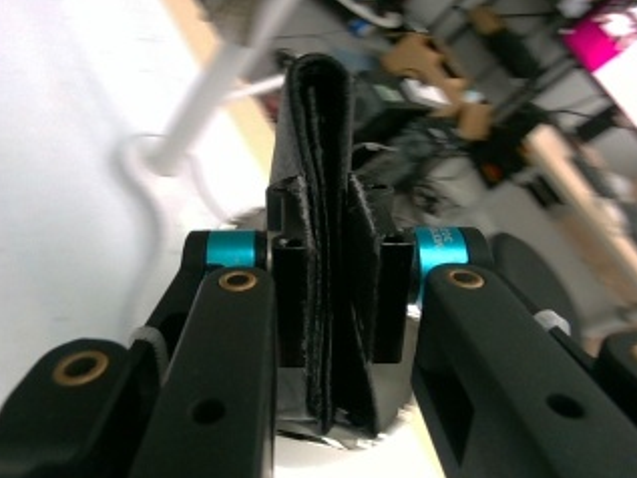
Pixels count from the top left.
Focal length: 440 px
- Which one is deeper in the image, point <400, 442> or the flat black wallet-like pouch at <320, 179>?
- point <400, 442>
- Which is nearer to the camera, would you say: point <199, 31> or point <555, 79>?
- point <199, 31>
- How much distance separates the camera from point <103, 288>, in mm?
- 248 mm
